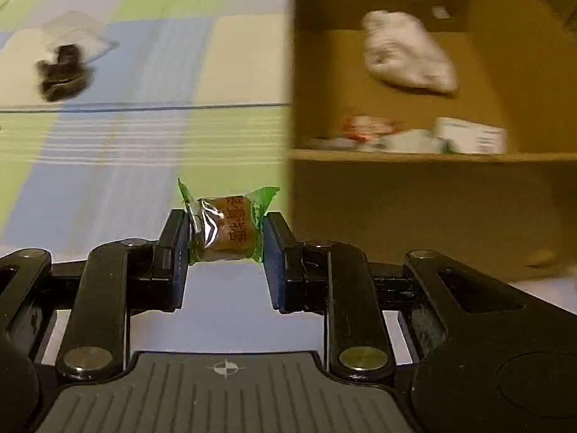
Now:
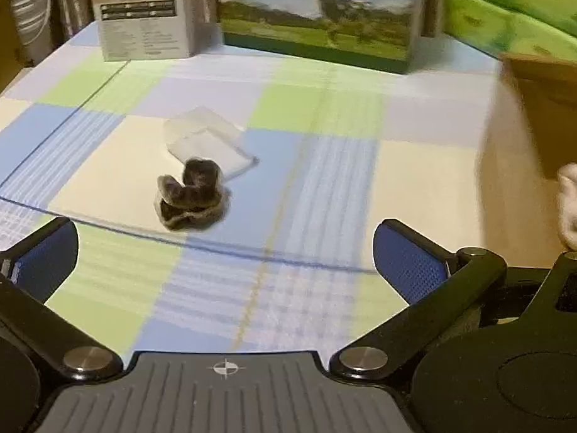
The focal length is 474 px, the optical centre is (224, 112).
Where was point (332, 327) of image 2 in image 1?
[170, 148]
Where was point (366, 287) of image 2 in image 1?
[197, 118]
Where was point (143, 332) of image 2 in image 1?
[30, 175]
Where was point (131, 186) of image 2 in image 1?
[19, 78]
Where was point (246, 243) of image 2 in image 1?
[106, 101]
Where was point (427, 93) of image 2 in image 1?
out of view
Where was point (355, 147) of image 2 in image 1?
[196, 24]
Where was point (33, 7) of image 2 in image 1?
out of view
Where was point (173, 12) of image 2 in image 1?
out of view
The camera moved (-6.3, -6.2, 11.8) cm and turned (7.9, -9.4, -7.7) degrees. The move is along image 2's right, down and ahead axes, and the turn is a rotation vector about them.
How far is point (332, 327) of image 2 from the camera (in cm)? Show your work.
Match in image 1: (170, 148)
Lens distortion: too large to triangulate
Depth ≈ 29.9 cm
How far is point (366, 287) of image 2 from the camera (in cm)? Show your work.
Match in image 1: (197, 118)
Lens distortion: too large to triangulate
Depth ≈ 32.5 cm
